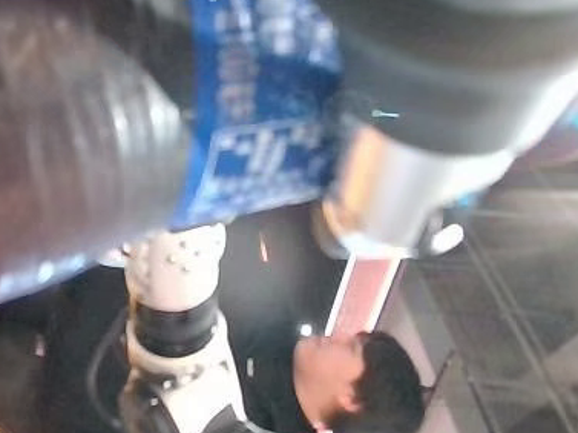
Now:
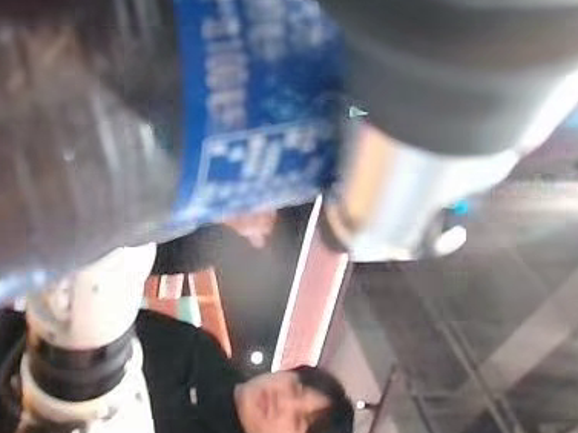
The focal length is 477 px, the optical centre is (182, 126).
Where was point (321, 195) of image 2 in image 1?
on the gripper
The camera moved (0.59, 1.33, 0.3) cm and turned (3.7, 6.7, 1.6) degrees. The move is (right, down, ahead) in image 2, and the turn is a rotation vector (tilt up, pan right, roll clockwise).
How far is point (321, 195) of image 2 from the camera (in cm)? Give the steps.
Match in image 1: it moves with the camera, so can't triangulate
Depth by eye: about 9.5 cm
